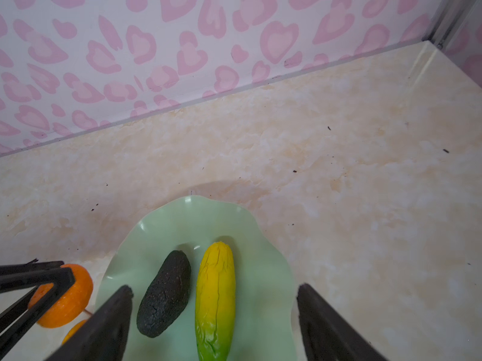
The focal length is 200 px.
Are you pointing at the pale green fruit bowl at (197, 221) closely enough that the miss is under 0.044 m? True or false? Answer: False
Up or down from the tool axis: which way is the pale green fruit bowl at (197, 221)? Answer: Down
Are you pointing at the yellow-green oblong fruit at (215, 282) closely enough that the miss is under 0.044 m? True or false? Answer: False
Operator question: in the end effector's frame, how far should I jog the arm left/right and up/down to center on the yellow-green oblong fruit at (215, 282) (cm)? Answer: Right: 0.5 cm, then down: 10.9 cm
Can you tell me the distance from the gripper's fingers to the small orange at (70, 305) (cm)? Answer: 16.4 cm
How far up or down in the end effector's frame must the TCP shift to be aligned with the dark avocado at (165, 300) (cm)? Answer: Down: 12.9 cm
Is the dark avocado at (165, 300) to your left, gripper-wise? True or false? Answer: True
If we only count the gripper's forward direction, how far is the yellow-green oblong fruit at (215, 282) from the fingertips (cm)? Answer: 9.2 cm
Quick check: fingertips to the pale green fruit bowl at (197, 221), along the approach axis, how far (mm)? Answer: 160 mm
